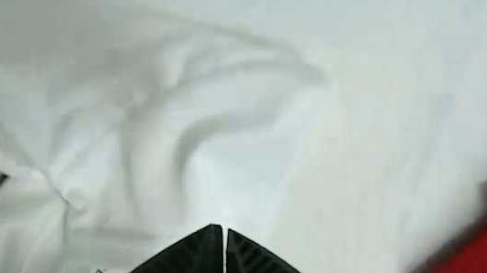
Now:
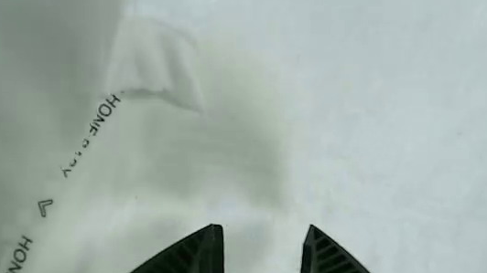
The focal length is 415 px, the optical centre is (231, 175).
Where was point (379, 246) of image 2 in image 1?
[325, 203]
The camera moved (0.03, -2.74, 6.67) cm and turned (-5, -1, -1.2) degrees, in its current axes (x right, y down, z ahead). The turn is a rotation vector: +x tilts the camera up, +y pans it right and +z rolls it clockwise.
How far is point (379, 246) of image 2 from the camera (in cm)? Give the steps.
Match in image 1: (325, 203)
Lens distortion: small
Without the rotation = (325, 203) rotated by (5, 1, 1.2) degrees = (332, 169)
Disparity in y = 169 - 246 = -77 px
Pixels from centre = 169 - 175 = -6 px
Depth = (focal length * move down - pixels from centre * move ahead) / disparity = (415 * (-2.74) - (-6) * 6.67) / (-77) = (-1137.1 - (-40.02)) / (-77) = -1097.08 / (-77) = 14.2 cm
